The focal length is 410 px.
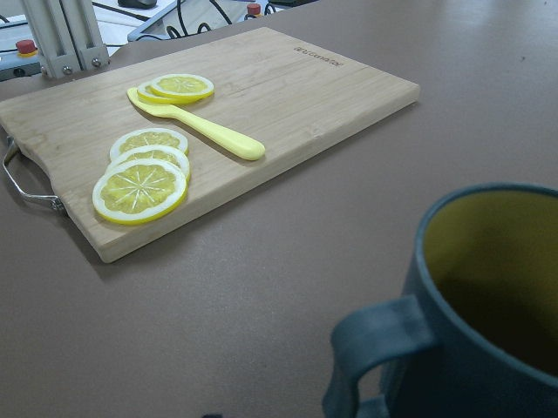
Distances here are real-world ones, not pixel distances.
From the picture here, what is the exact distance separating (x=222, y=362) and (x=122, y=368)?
4.8 cm

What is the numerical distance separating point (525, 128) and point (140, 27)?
0.712 m

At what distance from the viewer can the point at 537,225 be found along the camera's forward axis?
14.0cm

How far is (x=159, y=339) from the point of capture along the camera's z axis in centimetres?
20.8

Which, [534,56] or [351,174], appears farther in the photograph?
[534,56]

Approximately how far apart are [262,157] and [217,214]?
0.187 feet

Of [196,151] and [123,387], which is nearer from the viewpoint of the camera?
[123,387]

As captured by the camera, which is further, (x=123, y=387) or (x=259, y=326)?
(x=259, y=326)

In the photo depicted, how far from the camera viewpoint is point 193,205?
0.867 feet

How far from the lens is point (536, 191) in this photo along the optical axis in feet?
0.441

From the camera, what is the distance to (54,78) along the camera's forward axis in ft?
1.415

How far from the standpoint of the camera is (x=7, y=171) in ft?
0.977

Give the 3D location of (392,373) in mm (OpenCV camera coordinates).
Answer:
(40, 57, 142)

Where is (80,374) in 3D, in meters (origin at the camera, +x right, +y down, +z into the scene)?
(-0.095, 0.078, 0.193)

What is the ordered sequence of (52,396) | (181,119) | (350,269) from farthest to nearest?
(181,119) > (350,269) > (52,396)

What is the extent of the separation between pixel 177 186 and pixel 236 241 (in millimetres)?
52

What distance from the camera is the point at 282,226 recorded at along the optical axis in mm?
270

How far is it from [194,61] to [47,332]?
1.057ft

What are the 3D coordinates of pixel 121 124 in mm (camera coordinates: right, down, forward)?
(-131, -73, 338)

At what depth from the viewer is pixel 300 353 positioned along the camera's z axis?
7.94 inches

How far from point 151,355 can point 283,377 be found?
2.61 inches

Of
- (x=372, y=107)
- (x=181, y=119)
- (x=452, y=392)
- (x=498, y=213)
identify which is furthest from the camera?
(x=372, y=107)

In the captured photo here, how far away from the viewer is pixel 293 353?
0.202 meters
